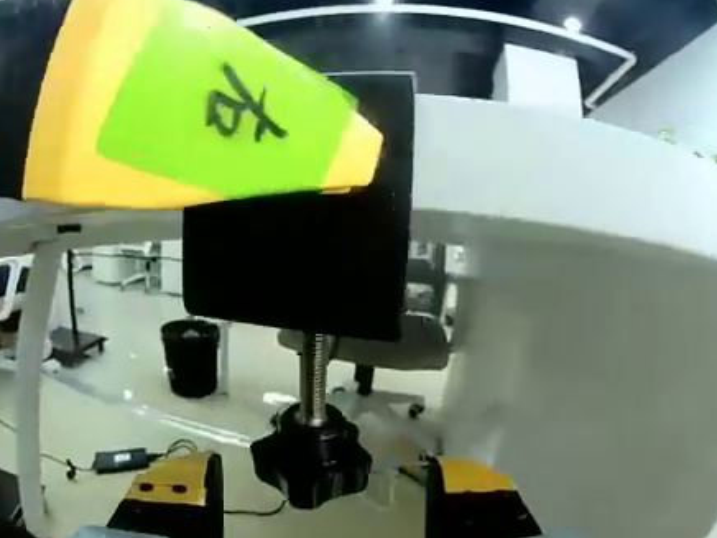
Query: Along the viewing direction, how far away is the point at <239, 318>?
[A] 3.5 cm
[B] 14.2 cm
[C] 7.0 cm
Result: C
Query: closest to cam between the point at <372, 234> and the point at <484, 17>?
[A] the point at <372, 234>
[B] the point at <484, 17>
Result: A
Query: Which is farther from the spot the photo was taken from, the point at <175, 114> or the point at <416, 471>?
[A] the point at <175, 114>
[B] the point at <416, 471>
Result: B
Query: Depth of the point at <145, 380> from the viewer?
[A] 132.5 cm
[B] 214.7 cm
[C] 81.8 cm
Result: A
